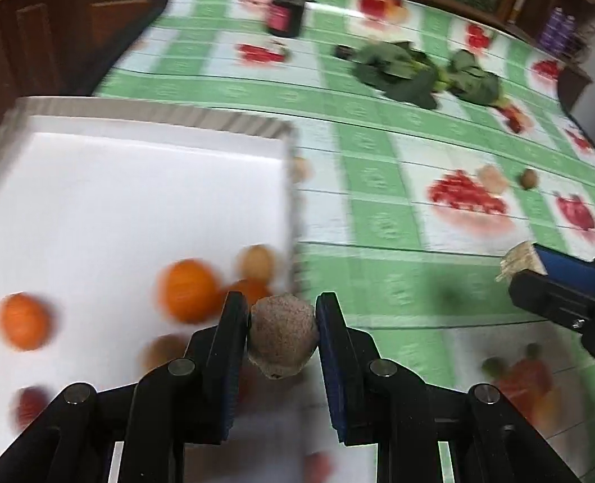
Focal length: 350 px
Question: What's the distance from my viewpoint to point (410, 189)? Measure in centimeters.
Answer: 28.2cm

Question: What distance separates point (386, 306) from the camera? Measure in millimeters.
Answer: 214mm

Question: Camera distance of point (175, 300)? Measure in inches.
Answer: 6.3in

